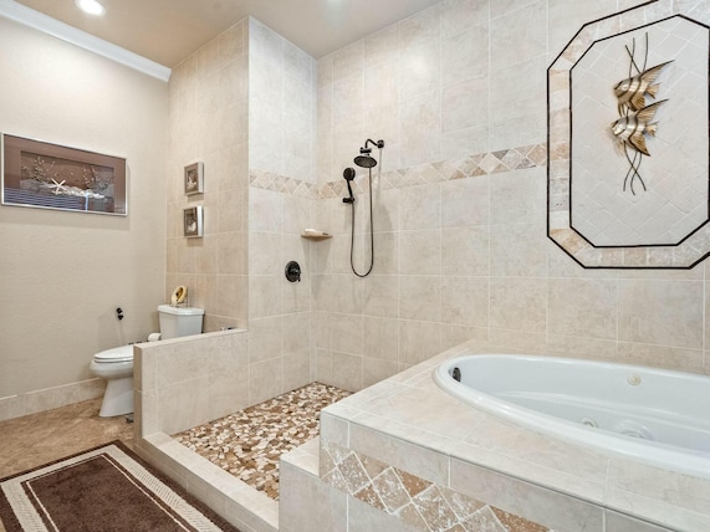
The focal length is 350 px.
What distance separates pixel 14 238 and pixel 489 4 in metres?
3.34

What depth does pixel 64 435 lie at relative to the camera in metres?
2.09

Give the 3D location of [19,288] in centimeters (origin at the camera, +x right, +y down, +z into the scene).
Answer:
(-226, 15, 230)

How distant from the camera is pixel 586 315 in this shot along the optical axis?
5.97ft

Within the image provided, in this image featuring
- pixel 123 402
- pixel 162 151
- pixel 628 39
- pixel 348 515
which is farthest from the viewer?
pixel 162 151

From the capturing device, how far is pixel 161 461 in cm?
177

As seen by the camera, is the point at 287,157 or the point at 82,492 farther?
the point at 287,157

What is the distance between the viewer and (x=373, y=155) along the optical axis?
8.32 ft

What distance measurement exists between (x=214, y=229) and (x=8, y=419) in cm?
182

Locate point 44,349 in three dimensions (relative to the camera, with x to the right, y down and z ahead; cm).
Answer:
(-219, 59, 241)

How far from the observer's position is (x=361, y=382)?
2621 millimetres

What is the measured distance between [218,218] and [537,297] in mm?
2185

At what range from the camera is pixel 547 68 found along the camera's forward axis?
190 centimetres

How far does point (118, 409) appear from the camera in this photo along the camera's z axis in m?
2.37

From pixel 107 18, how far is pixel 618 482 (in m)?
3.53

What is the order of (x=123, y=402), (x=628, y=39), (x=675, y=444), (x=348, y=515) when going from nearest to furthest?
(x=348, y=515)
(x=675, y=444)
(x=628, y=39)
(x=123, y=402)

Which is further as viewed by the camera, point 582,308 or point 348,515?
point 582,308

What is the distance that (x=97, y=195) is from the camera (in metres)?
2.64

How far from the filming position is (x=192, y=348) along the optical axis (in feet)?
6.85

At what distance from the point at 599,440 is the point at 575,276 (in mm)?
1131

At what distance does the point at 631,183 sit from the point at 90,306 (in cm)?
353

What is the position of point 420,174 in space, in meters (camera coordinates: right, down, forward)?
(0.44, -0.61, 2.33)

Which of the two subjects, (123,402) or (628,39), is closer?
(628,39)
